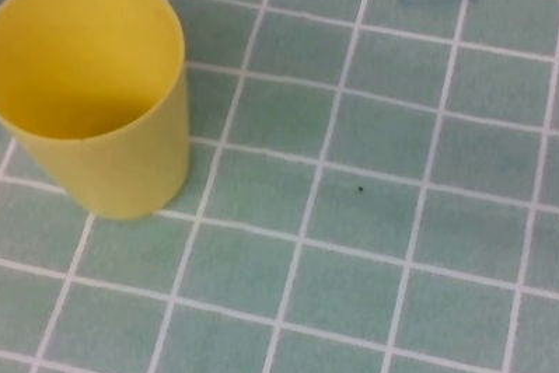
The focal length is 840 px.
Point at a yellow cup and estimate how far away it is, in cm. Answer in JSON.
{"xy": [80, 55], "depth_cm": 36.0}
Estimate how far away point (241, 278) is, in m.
0.372
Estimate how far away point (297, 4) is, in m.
0.426
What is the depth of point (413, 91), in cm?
40.5
